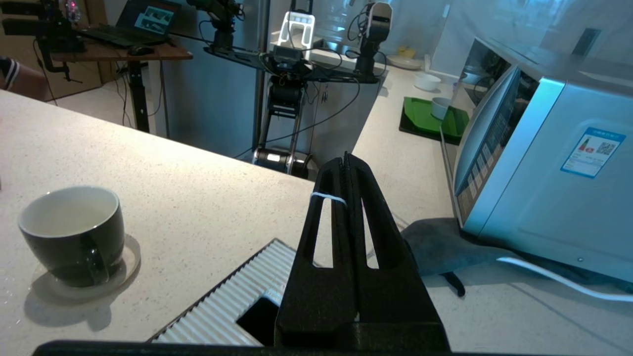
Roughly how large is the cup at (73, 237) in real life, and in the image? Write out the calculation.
True size ≈ 11.7 cm
Edges: (64, 188), (83, 287)
Size in pixels = sqrt((83 - 64)^2 + (287 - 188)^2) = 101 px
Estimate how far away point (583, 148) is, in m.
0.421
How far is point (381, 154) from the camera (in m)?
0.784
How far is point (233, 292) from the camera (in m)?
0.228
